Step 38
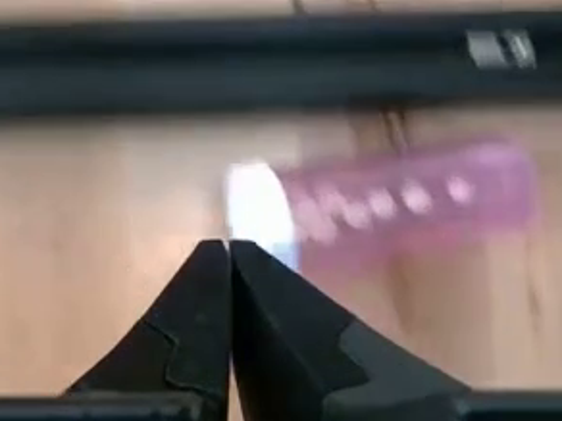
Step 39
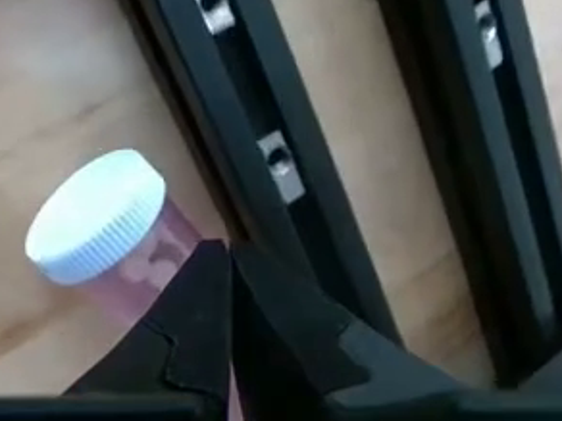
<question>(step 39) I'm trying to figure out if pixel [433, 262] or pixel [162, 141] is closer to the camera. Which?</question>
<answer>Pixel [162, 141]</answer>
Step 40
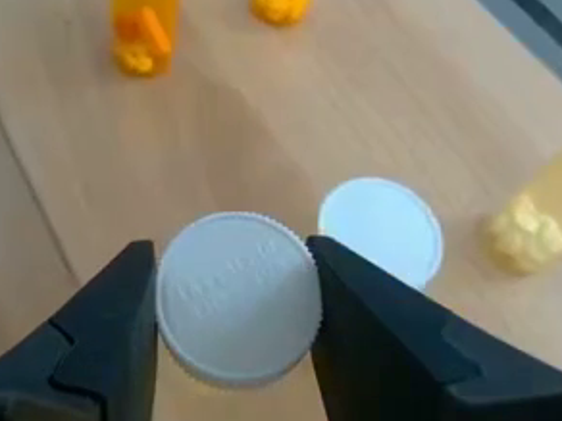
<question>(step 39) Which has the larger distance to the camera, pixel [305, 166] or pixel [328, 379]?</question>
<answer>Pixel [305, 166]</answer>
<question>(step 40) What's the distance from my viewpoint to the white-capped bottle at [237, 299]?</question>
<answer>Approximately 9.5 cm</answer>
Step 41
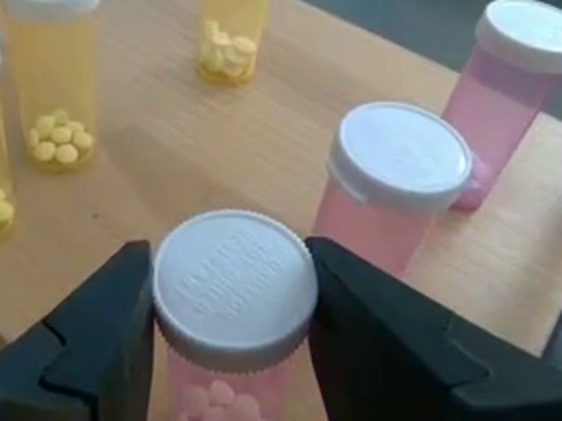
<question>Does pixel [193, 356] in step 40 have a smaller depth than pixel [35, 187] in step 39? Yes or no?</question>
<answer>Yes</answer>
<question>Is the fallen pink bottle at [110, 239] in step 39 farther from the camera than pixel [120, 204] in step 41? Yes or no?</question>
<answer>No</answer>
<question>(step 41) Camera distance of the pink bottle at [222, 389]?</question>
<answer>Approximately 10.0 cm</answer>
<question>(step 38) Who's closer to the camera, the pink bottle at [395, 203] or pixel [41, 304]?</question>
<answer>Pixel [41, 304]</answer>
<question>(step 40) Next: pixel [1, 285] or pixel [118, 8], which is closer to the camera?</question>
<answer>Pixel [118, 8]</answer>
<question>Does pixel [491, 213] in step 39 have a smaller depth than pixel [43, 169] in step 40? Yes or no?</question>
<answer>Yes</answer>
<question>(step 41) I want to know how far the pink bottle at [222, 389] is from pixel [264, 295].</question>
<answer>Approximately 1.7 cm</answer>
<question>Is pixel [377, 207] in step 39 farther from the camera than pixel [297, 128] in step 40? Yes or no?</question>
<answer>No</answer>
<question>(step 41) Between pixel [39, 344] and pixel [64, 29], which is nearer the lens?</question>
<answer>Pixel [39, 344]</answer>
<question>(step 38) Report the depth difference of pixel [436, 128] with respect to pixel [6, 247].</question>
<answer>Approximately 2.6 cm</answer>
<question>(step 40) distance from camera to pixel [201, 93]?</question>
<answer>Approximately 21.9 cm</answer>
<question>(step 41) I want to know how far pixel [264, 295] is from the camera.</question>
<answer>Approximately 9.7 cm</answer>
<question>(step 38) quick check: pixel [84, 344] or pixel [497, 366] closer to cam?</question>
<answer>Pixel [84, 344]</answer>
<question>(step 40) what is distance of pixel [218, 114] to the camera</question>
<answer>Approximately 21.6 cm</answer>
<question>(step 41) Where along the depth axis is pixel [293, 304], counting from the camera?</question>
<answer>Approximately 9.6 cm</answer>
